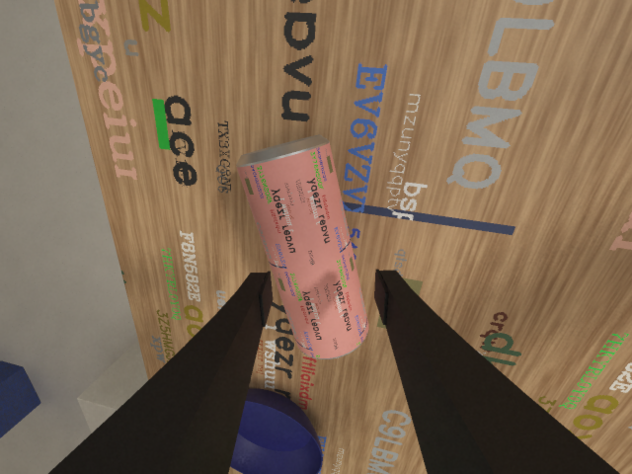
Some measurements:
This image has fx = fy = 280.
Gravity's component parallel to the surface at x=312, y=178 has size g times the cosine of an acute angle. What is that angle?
46 degrees
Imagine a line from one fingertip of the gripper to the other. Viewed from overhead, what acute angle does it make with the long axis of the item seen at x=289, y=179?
78 degrees
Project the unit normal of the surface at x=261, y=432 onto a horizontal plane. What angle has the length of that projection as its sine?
0 degrees
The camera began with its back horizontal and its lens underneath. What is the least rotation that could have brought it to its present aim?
27 degrees
